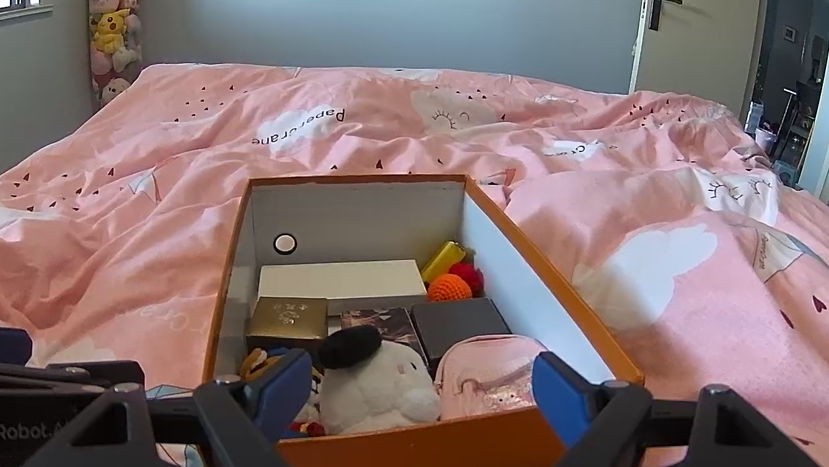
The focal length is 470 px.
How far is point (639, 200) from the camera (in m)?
0.478
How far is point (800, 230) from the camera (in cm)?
43.8
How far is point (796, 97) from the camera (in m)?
3.265
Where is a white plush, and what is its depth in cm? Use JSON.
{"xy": [382, 382], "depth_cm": 25.1}
